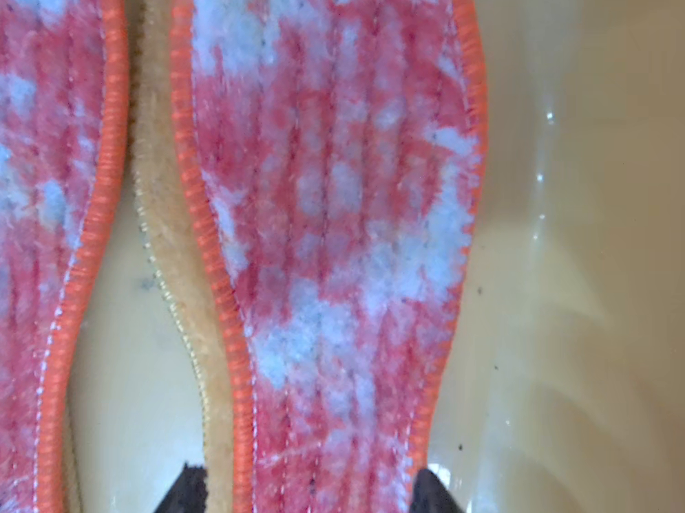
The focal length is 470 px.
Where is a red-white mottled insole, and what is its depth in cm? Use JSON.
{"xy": [325, 36], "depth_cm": 10.7}
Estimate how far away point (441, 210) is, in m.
0.11
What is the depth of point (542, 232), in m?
0.12
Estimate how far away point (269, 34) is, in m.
0.11
